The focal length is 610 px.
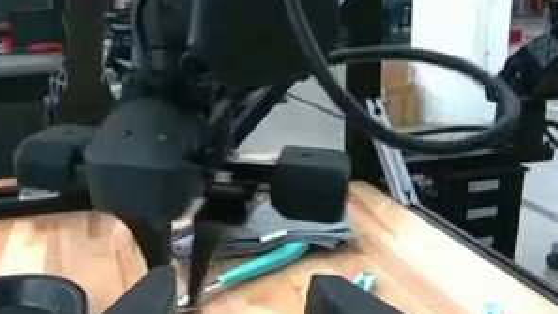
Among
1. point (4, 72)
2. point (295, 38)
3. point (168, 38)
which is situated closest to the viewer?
point (295, 38)

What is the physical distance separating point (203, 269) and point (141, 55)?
129 mm

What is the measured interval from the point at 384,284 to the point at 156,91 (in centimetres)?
32.1

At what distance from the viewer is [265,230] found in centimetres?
62.3

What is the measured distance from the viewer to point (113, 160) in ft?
0.863

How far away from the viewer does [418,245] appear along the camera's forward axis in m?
0.630

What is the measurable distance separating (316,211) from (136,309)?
23.0cm

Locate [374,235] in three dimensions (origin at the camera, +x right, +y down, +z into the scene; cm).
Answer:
(9.6, 8.3, 65.2)

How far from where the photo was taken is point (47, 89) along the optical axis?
3.347ft

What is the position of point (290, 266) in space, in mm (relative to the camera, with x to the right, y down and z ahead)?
(8, 103, 579)

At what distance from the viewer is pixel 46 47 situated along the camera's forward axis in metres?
1.223

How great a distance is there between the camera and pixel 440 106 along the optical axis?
3895 mm

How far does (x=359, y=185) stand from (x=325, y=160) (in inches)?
19.51

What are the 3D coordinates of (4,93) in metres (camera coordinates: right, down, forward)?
(-0.482, -0.114, 1.016)

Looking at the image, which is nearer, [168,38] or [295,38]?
[295,38]

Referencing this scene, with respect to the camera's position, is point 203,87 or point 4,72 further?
point 4,72

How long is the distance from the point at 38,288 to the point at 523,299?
1.311 ft

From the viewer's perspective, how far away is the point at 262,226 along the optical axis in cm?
63.5

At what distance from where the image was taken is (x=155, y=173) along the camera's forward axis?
258 millimetres

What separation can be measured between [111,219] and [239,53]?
494 millimetres

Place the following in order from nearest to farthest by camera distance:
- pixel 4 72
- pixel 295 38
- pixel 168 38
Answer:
pixel 295 38, pixel 168 38, pixel 4 72

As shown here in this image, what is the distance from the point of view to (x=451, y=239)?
2.118 feet
